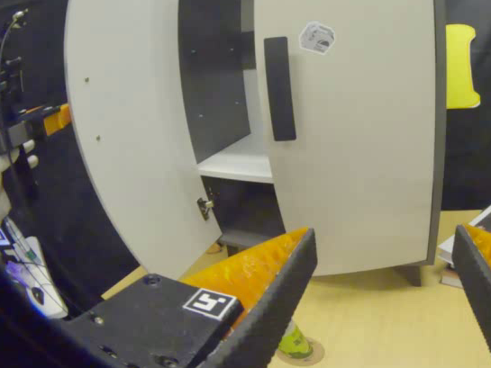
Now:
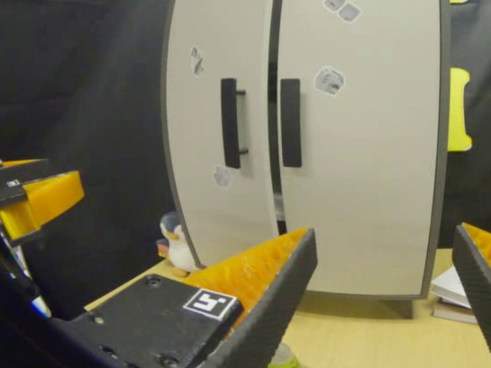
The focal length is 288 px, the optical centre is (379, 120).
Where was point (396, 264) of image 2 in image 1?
[400, 224]
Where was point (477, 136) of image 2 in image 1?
[484, 93]
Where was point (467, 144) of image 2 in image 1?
[475, 101]
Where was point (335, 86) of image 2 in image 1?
[324, 43]
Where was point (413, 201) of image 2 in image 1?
[414, 158]
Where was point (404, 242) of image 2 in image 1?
[406, 201]
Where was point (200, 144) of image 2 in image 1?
moved
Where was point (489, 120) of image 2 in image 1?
out of view
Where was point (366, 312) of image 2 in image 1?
[376, 276]
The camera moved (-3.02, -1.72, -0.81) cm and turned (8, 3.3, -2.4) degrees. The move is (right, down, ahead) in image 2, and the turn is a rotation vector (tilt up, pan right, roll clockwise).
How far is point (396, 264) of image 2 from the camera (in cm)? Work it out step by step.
In image 1: (400, 224)
Lens distortion: too large to triangulate
Depth ≈ 46.2 cm
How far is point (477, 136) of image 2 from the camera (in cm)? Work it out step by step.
In image 1: (484, 93)
Lens distortion: too large to triangulate
Depth ≈ 99.1 cm
